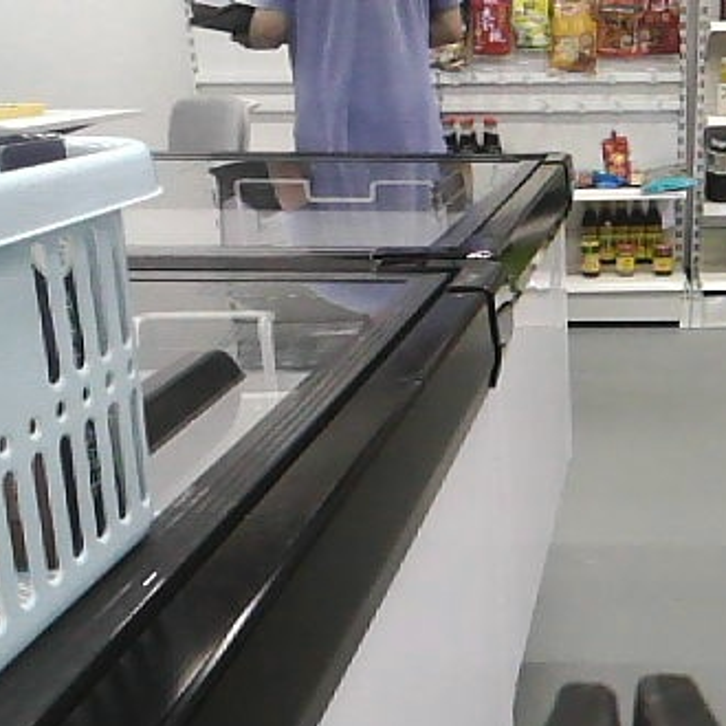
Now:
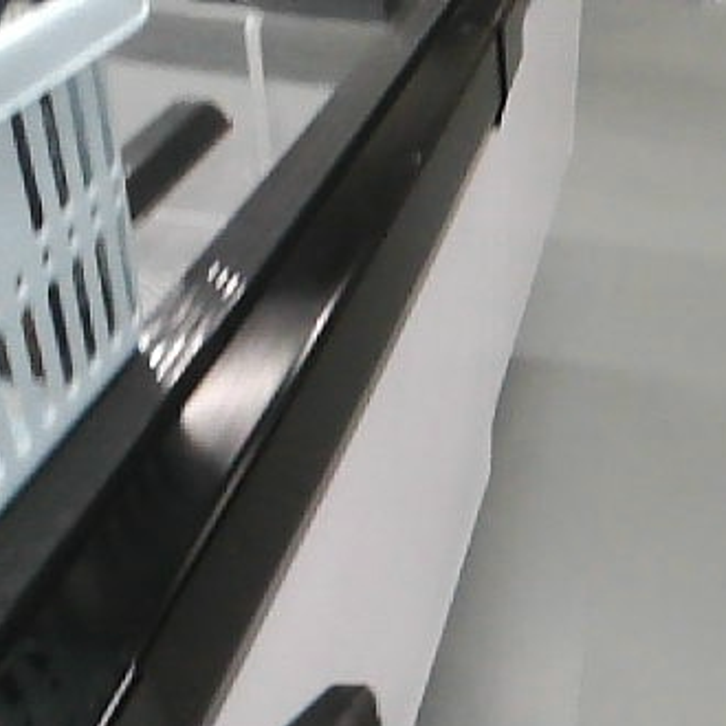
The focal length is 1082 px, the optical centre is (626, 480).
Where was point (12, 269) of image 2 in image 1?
[26, 409]
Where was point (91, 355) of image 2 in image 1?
[101, 528]
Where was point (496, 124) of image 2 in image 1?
[491, 384]
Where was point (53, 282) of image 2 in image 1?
[66, 437]
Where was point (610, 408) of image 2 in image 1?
hidden
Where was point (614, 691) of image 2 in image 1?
out of view
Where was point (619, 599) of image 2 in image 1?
out of view
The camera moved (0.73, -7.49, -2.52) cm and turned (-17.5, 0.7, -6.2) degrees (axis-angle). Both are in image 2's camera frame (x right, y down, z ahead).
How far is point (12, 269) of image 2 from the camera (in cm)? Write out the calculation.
Match in image 1: (26, 409)
Lens distortion: small
With the camera's turn undone = (26, 409) rotated by (17.5, -0.7, 6.2) degrees = (-10, -16)
Shift in y = -16 - 269 = -285 px
Pixels from centre = -16 - 480 = -496 px
Depth = (focal length × move down - pixels from centre × move ahead) / shift = (1082 × (-7.49) - (-496) × (-2.52)) / (-285) = (-8104.18 - 1249.92) / (-285) = -9354.1 / (-285) = 32.8 cm
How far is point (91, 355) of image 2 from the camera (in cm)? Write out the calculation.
Match in image 1: (101, 528)
Lens distortion: small
With the camera's turn undone = (101, 528) rotated by (17.5, -0.7, 6.2) degrees = (78, 129)
Shift in y = 129 - 355 = -226 px
Pixels from centre = 129 - 480 = -351 px
Depth = (focal length × move down - pixels from centre × move ahead) / shift = (1082 × (-7.49) - (-351) × (-2.52)) / (-226) = (-8104.18 - 884.52) / (-226) = -8988.7 / (-226) = 39.8 cm
